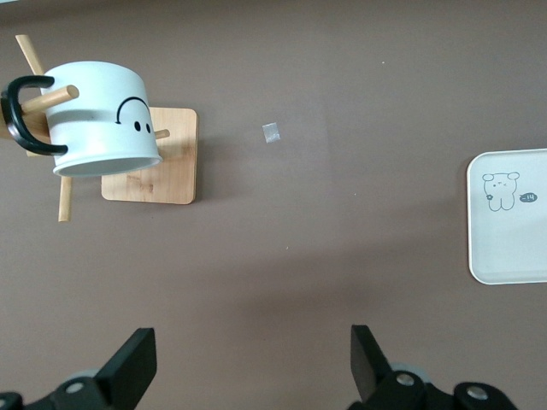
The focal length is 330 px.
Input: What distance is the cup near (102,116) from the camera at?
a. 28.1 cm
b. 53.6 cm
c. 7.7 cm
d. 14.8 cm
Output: a.
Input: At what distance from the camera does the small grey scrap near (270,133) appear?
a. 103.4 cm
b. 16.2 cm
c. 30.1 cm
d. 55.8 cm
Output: d.
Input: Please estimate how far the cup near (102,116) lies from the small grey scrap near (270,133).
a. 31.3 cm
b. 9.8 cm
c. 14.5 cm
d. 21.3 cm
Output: a.
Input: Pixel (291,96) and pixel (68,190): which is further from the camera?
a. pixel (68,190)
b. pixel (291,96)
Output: b.
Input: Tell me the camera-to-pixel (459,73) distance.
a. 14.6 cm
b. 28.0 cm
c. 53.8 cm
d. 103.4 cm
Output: c.
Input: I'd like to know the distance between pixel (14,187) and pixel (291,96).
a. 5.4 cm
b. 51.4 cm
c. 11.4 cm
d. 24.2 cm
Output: b.
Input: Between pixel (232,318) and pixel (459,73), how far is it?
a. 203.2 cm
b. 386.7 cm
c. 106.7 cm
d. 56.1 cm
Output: d.
